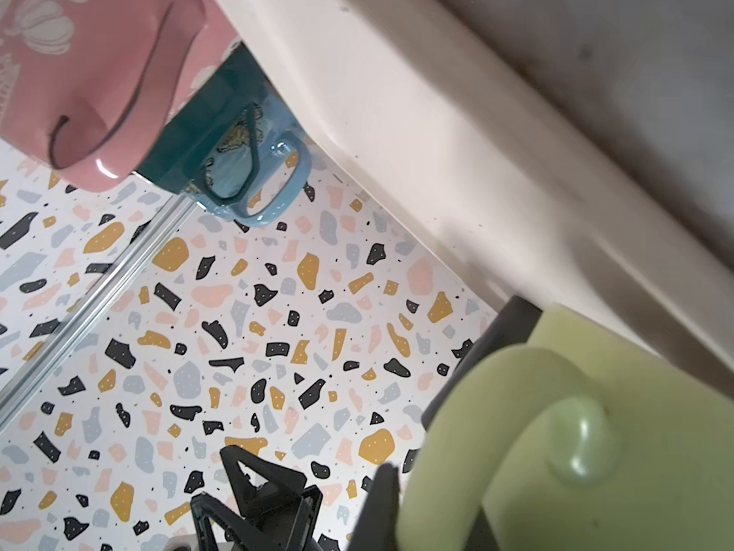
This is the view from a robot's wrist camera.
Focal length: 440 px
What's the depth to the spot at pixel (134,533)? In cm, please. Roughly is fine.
89

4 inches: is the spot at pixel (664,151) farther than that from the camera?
No.

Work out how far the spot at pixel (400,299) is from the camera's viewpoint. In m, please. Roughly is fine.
0.82

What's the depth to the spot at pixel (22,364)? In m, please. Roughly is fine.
0.86

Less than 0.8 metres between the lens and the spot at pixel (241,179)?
Yes.

